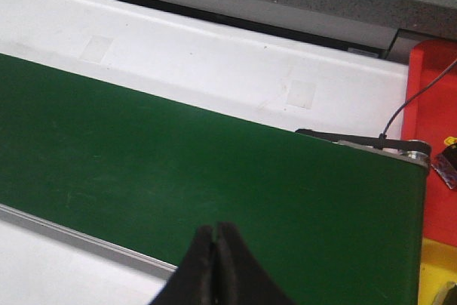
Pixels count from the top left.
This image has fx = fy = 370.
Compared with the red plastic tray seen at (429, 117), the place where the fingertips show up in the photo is lower.
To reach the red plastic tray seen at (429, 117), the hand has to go right.
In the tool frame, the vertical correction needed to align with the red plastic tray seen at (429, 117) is 4.1 cm down.
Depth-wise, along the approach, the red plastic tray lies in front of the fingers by 31.3 cm.
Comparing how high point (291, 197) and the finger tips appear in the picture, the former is higher.
